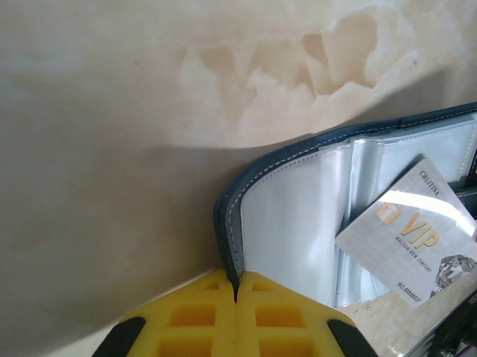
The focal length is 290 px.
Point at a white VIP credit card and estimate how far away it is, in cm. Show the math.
Location: (408, 242)
Edge pixels: (376, 278), (460, 201)
Size in the image = √((460 − 376)² + (278 − 201)²) = 114 px
Real size ≈ 5.4 cm
Distance = focal length × real size / size in the image = 290 × 5.4 / 114 = 13.7 cm
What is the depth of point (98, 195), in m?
0.073
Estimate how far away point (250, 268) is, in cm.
10.1
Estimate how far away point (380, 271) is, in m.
0.145
